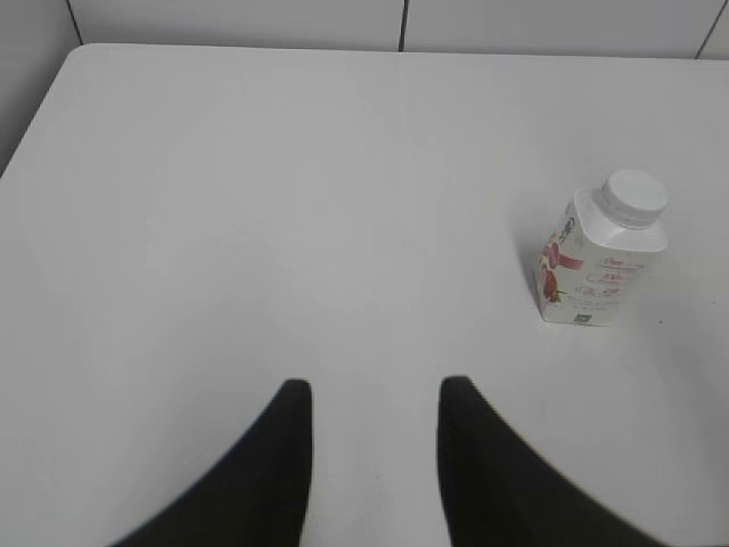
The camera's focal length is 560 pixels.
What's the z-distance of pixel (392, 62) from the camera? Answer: Somewhere near 27.4 in.
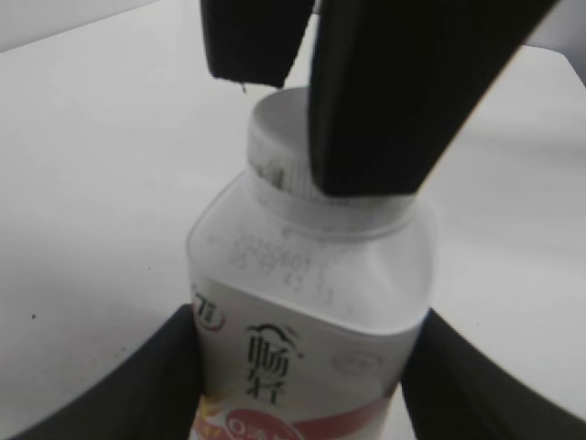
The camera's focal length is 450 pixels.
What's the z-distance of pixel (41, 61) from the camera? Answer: Somewhere near 17.7 in.
